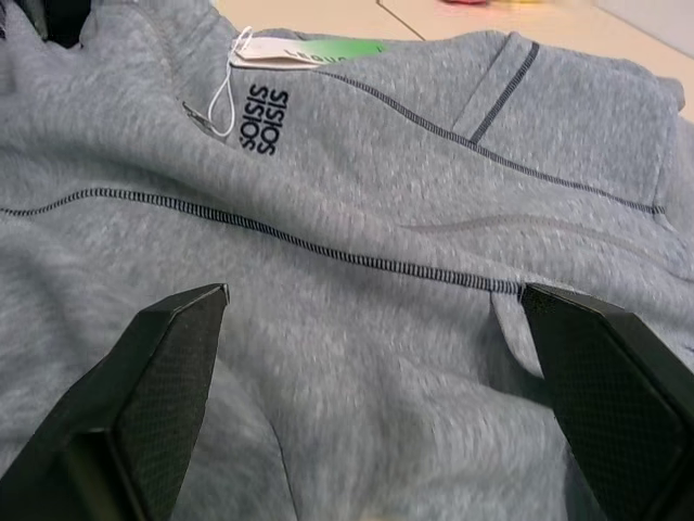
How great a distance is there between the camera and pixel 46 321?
11.6 cm

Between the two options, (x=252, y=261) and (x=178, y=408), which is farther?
(x=252, y=261)

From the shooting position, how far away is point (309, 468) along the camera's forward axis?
0.119 meters

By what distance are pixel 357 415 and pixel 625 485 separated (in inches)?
2.93

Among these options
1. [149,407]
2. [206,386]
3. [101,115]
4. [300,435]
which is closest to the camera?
[149,407]

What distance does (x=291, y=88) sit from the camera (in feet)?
0.682

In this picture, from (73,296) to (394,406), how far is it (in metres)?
0.099

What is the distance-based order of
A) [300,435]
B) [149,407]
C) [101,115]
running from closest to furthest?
[149,407], [300,435], [101,115]

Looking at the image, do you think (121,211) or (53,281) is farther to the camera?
(121,211)

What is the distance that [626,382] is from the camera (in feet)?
0.214

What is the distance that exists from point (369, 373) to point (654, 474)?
88 millimetres

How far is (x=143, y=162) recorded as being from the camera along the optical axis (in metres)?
0.167

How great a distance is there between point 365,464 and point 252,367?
4.4 cm

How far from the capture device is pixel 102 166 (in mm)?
171

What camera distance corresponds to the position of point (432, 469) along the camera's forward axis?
0.128m

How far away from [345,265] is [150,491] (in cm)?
11.1

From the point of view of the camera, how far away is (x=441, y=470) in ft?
0.424

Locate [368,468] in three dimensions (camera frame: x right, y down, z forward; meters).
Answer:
(0.008, 0.060, 0.122)

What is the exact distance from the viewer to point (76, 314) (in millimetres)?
119

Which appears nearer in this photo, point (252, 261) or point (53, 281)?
point (53, 281)

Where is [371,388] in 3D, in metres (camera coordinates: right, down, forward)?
(0.010, 0.041, 0.136)

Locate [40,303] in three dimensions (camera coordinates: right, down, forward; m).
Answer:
(-0.083, 0.012, 0.117)

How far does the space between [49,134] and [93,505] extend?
165 millimetres
